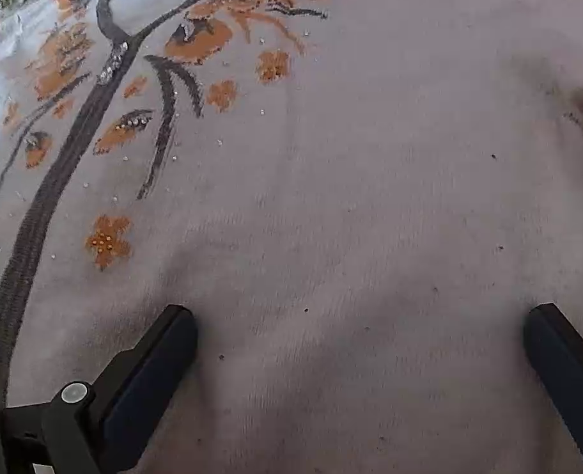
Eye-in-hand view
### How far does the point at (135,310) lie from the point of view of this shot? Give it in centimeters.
About 11.5cm.

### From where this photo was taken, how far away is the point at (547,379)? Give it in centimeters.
Its depth is about 7.8cm.

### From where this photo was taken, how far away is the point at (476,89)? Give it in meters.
Close to 0.131m.

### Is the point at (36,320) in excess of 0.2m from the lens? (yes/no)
no

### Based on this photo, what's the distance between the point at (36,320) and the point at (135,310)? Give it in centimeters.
roughly 4.6cm

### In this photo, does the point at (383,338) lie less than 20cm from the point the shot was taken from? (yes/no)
yes

